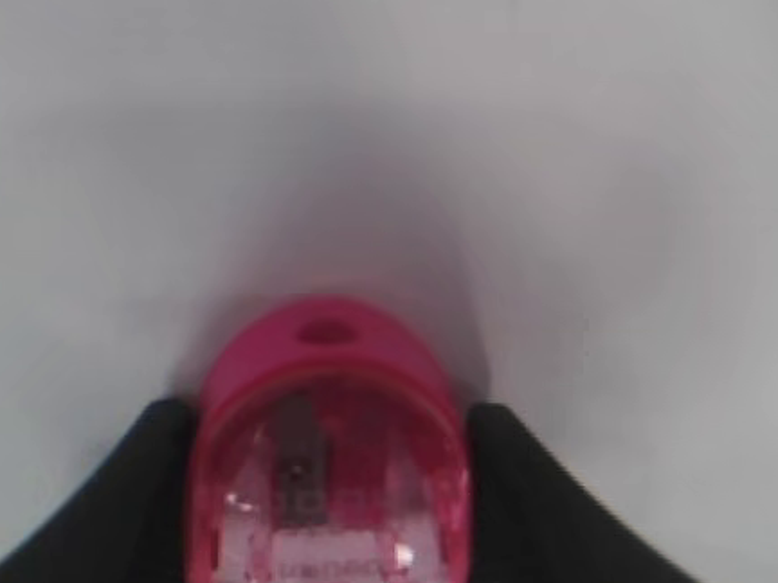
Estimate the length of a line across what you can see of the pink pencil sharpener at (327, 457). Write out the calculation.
Actual size ≈ 3.3 cm
Opposite edges: (193, 457), (467, 457)
Apparent size = 467 − 193 = 274 px
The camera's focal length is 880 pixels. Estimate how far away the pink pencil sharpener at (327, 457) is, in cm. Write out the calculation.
Distance from the camera = focal length × actual size ÷ apparent size = 880 × 3.3 ÷ 274 = 10.6 cm
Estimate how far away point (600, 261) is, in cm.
11.4
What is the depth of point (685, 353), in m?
0.119
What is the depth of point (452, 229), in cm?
11.2
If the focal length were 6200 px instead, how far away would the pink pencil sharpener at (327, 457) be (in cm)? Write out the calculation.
Distance from the camera = focal length × actual size ÷ apparent size = 6200 × 3.3 ÷ 274 = 74.7 cm
